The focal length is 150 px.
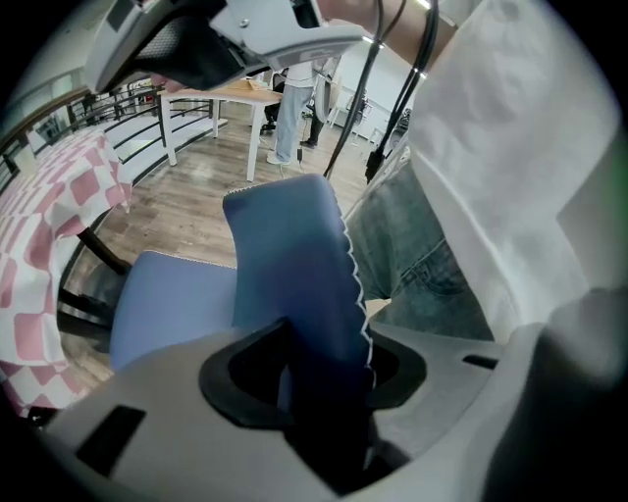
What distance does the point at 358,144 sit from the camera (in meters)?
3.48

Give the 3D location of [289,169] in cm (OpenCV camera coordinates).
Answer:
(-27.3, -96.3, 164.5)

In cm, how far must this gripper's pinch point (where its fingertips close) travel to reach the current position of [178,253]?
104.9

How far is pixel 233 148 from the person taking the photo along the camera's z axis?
1.54 m

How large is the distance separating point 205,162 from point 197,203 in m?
0.67

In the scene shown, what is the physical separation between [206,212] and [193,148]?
1.21m

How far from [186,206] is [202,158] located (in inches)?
31.44

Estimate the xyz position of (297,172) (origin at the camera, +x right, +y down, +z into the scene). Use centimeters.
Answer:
(-17.9, -92.9, 166.0)

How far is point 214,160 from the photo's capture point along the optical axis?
130.0cm

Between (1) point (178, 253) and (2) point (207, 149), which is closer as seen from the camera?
(1) point (178, 253)

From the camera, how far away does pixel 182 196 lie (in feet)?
3.07

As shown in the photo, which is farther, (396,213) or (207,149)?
(207,149)

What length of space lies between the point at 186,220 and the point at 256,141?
0.81 meters

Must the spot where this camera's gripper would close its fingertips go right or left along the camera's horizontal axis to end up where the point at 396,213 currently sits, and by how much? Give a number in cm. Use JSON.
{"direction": "right", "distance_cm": 7.6}

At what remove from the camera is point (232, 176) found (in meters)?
1.25

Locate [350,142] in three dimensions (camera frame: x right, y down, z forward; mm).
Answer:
(1047, -2927, 3487)

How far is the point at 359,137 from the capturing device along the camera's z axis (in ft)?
12.11

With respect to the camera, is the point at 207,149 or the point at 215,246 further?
the point at 207,149

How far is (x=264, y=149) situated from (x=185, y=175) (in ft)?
3.64

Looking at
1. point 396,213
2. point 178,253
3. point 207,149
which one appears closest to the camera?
point 396,213

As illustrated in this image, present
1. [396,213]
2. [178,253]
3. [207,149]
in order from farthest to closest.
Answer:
1. [207,149]
2. [178,253]
3. [396,213]

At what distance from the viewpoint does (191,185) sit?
1.02 m

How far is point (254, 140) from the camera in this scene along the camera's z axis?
3.247 feet

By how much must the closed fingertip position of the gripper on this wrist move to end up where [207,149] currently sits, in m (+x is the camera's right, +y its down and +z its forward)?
(-1.284, -1.265, 1.260)

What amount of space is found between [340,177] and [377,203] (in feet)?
6.70

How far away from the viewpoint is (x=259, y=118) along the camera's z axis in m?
0.85
